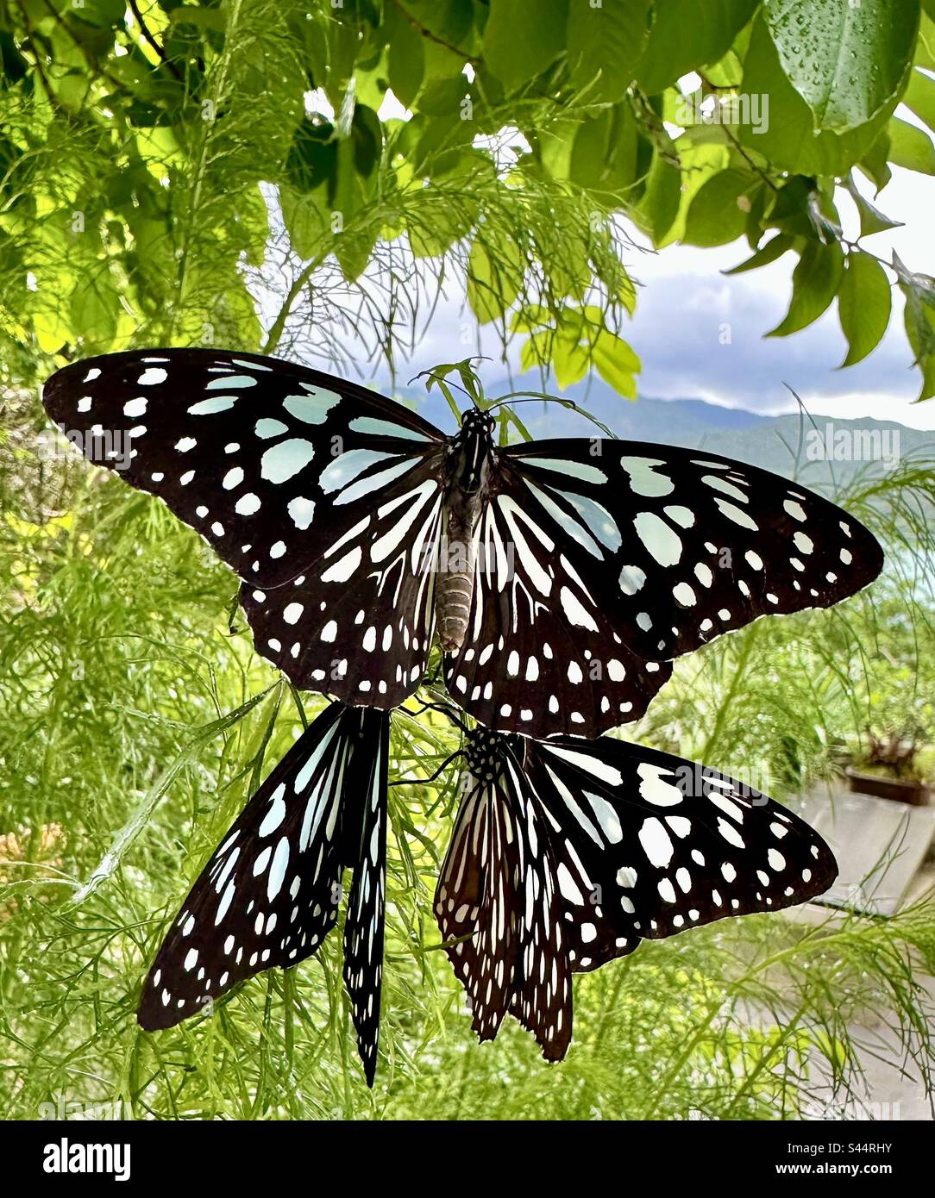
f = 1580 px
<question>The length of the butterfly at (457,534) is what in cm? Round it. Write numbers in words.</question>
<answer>nine centimetres</answer>
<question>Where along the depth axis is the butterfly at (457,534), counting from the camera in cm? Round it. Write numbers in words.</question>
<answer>seventeen centimetres</answer>
